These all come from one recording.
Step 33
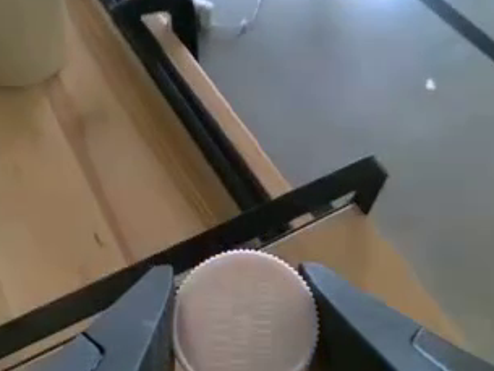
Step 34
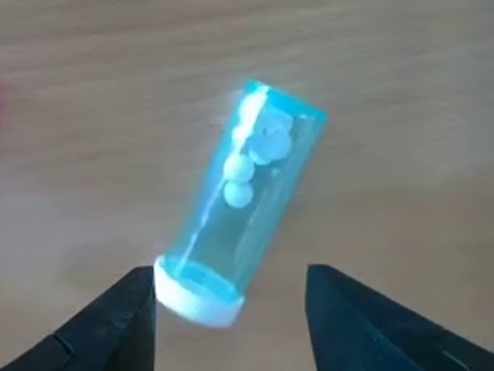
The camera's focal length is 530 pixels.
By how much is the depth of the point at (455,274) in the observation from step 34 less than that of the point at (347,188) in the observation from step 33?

4.2 centimeters

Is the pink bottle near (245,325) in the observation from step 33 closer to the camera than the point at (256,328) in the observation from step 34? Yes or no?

yes

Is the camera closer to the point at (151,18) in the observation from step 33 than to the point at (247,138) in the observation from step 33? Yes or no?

no

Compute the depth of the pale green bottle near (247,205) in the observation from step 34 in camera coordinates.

15.1 centimeters

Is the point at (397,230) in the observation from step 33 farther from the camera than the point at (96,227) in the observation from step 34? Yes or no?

yes

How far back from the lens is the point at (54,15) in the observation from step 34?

13.4 centimeters

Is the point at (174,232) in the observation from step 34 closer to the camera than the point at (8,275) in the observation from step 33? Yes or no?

yes

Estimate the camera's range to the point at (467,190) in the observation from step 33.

149.1 centimeters

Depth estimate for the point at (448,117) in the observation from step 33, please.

164.0 centimeters

